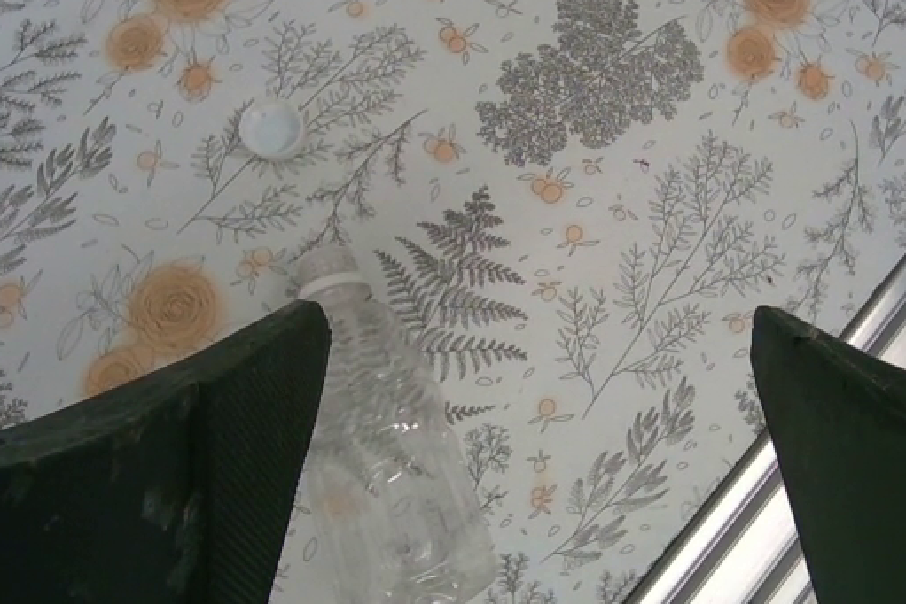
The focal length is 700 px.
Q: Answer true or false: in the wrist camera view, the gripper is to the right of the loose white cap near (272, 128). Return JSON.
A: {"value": "true"}
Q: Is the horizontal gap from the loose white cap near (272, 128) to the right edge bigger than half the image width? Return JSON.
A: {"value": "yes"}
